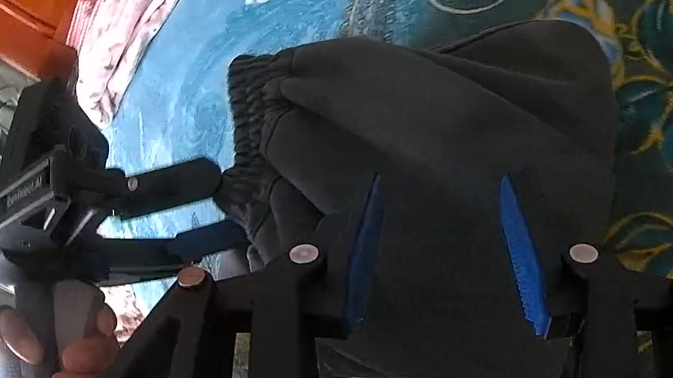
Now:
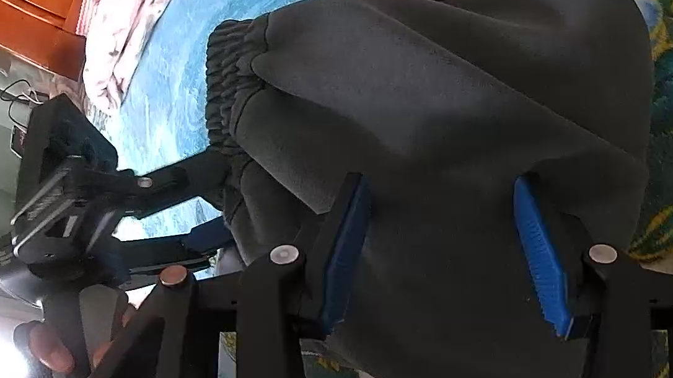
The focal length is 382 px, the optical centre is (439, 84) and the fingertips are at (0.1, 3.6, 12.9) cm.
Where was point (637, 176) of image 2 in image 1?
[605, 191]
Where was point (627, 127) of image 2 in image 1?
[596, 151]
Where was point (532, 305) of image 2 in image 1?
[514, 304]
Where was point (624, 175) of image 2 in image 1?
[594, 189]
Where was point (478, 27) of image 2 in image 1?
[476, 72]
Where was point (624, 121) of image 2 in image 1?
[593, 145]
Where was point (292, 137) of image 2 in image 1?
[315, 154]
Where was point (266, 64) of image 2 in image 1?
[294, 89]
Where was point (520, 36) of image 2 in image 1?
[510, 80]
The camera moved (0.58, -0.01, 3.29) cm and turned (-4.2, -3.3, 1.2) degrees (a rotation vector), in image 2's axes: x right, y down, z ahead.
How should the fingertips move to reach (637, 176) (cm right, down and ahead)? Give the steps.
Same point in image 1: (605, 191)
Lens distortion: too large to triangulate
Depth ≈ 11.7 cm
Right of the camera ≈ 6.9 cm
Down from the camera ≈ 3.2 cm
Offset = (right, down, depth) - fingertips = (6.9, 3.2, 11.7) - (0.1, 3.6, 12.9) = (6.8, -0.4, -1.2) cm
Would the fingertips close on that exact spot? no
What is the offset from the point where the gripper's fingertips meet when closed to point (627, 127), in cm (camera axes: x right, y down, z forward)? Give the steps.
Same point in image 1: (596, 151)
Lens distortion: too large to triangulate
Depth ≈ 12.7 cm
Right of the camera ≈ 6.9 cm
Down from the camera ≈ 1.6 cm
Offset = (right, down, depth) - fingertips = (6.9, 1.6, 12.7) - (0.1, 3.6, 12.9) = (6.8, -2.0, -0.2) cm
Would the fingertips close on that exact spot? no
